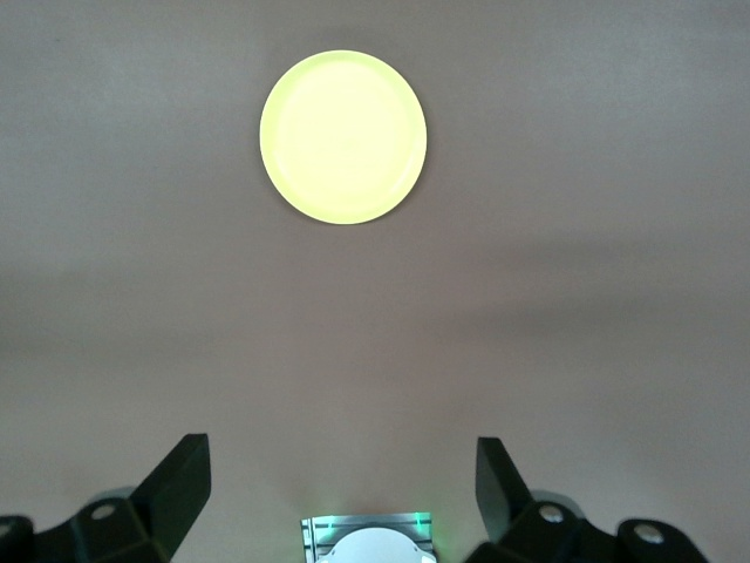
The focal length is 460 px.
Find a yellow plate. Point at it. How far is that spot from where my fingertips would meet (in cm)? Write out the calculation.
Where the fingertips would meet: pixel (348, 448), depth ≈ 16.4 cm
Yellow plate: pixel (342, 122), depth ≈ 50.9 cm
Ahead = object depth − fingertip depth = 50.9 − 16.4 = 34.5 cm
Right of the fingertips ≈ -2.9 cm
Down from the fingertips ≈ -24.0 cm
Straight-line distance = √(ahead² + right² + down²) = √(34.5² + (-2.9)² + (-24.0)²) = 42.1 cm
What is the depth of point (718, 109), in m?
0.514
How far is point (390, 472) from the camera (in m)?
0.651
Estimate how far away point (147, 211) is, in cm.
53.8
